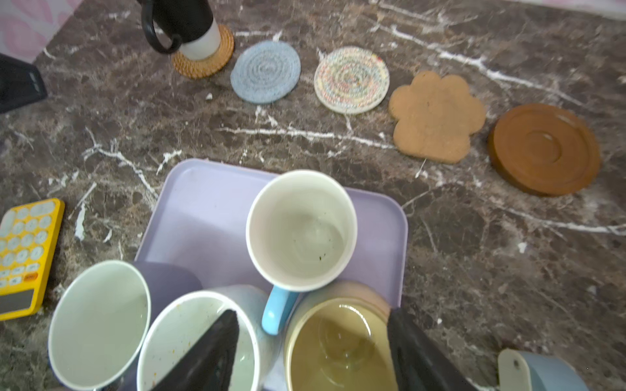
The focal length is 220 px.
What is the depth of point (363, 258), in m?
0.249
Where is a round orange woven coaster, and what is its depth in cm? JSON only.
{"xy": [196, 69], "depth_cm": 34.9}
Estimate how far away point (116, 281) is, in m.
0.209
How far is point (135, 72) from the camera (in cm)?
36.8
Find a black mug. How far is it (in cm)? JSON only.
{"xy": [183, 18], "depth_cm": 28.9}
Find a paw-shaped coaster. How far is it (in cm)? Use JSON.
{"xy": [438, 113], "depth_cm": 28.3}
